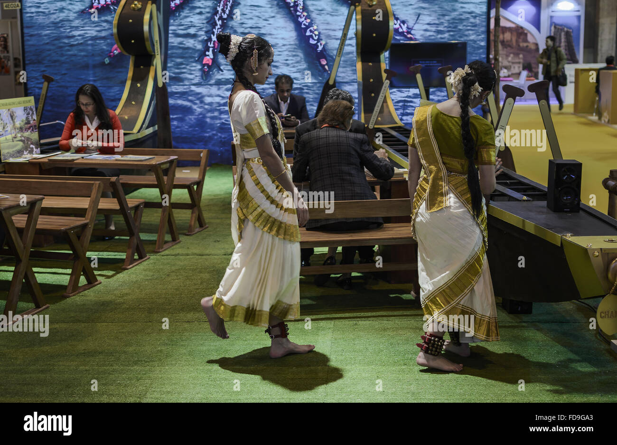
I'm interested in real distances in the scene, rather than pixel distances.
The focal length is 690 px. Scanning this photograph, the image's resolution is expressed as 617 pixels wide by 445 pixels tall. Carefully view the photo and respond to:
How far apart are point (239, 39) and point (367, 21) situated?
17.7 ft

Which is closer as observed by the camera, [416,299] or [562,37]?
[416,299]

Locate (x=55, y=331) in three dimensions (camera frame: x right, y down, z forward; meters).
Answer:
(-1.44, 0.62, 3.91)

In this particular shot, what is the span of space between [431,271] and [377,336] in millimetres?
677

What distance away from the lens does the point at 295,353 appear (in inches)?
138

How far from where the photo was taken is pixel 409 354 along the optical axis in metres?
3.47

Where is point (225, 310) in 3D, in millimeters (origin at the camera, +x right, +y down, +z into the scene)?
(-394, 417, 3260)

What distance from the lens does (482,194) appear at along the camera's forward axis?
3.21m

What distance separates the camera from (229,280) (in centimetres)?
325

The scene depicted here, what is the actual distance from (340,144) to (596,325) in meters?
1.86

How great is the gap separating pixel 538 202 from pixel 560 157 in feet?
1.00

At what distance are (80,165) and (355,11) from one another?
4266 millimetres

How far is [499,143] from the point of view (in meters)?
3.79

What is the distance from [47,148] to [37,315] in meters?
2.96

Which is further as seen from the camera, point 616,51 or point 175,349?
point 616,51

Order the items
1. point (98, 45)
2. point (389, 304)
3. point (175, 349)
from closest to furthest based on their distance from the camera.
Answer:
point (175, 349), point (389, 304), point (98, 45)

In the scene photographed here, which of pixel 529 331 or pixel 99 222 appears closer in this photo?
pixel 529 331

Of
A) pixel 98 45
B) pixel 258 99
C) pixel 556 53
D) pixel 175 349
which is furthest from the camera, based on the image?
pixel 556 53

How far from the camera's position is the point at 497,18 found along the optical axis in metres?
9.80

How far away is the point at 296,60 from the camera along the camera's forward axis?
10664 millimetres

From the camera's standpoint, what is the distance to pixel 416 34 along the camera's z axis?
422 inches

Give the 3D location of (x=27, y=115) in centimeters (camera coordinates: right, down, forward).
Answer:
(-248, -94, 606)
